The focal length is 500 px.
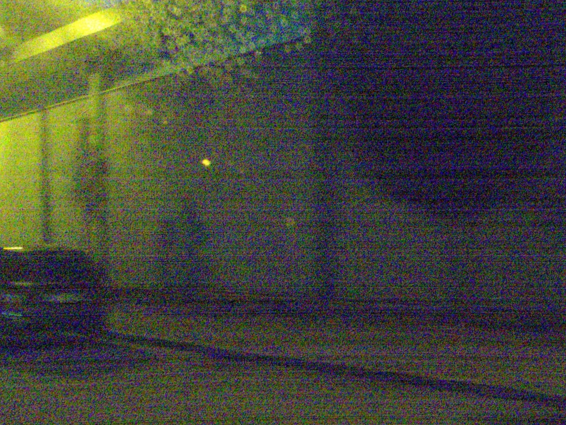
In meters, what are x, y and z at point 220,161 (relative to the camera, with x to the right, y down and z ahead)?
(-1.56, -1.26, 13.46)

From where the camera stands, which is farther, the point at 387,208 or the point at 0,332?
the point at 387,208

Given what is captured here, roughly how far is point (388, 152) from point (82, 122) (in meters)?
10.2

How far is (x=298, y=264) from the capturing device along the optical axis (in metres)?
11.7

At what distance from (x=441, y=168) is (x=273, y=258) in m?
5.51

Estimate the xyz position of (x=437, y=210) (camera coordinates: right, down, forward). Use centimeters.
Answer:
(249, -3, 776)

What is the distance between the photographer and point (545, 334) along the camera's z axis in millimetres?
6726

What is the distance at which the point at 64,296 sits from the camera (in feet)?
26.2

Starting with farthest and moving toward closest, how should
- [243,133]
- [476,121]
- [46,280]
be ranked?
[243,133]
[46,280]
[476,121]

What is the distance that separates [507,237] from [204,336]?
18.2 ft

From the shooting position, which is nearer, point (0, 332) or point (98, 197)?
point (0, 332)

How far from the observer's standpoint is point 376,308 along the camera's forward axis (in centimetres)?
973

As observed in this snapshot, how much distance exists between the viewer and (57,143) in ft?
60.9

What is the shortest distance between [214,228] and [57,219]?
7.61 metres

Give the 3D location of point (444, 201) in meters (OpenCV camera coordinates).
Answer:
(2.60, -0.19, 7.75)

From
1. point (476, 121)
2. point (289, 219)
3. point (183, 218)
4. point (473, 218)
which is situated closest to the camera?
point (476, 121)

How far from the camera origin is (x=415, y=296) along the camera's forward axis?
31.8 ft

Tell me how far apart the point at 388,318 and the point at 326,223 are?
3090 mm

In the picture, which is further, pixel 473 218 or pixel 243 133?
pixel 243 133

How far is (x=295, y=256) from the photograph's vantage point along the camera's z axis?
1176 cm

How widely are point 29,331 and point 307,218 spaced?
591cm

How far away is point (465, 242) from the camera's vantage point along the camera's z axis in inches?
306

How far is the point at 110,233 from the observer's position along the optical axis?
16.5 metres
